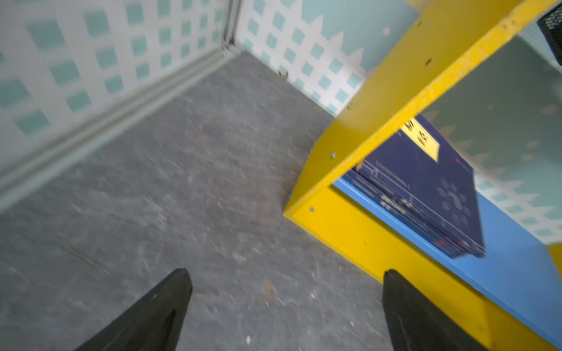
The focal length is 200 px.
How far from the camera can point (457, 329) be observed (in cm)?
6.1

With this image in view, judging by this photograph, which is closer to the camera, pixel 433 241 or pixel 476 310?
pixel 433 241

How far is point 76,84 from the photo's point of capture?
0.292m

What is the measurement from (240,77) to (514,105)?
0.630 m

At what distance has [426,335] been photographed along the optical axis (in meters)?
0.066

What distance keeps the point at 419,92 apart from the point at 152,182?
0.330 metres

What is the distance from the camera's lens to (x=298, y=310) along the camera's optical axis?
28.4 centimetres

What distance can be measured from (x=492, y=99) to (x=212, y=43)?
70.2 cm

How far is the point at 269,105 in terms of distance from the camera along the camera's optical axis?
18.56 inches

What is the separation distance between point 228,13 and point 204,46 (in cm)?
10.1

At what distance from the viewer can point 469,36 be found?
0.427 feet

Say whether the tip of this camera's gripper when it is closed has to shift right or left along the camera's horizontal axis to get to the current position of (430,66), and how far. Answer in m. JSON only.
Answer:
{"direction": "right", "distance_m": 0.118}

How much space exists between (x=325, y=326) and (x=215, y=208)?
231 millimetres

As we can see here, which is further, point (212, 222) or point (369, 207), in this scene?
point (212, 222)

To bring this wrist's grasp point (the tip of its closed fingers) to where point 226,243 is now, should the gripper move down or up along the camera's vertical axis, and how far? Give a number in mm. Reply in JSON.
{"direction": "down", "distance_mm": 49}

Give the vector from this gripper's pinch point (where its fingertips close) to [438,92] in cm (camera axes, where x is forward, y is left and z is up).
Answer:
(4.8, -11.2, 10.3)

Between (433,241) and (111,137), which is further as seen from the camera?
(111,137)

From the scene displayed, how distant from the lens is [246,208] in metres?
0.324

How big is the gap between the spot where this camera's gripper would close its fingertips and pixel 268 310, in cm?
21.7

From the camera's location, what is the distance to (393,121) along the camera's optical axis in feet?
0.556

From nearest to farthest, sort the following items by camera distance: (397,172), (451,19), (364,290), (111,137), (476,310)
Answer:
(451,19), (397,172), (111,137), (364,290), (476,310)

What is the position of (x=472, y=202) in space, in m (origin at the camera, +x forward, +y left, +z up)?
(0.262, -0.252, -0.042)

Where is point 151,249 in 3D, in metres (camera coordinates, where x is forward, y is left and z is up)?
(0.244, 0.166, -0.093)

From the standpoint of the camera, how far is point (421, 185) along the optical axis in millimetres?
235

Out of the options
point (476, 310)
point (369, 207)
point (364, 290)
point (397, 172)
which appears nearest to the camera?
point (397, 172)

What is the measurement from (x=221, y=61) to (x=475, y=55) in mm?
495

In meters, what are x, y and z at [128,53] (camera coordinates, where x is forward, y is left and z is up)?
(0.338, 0.271, 0.188)
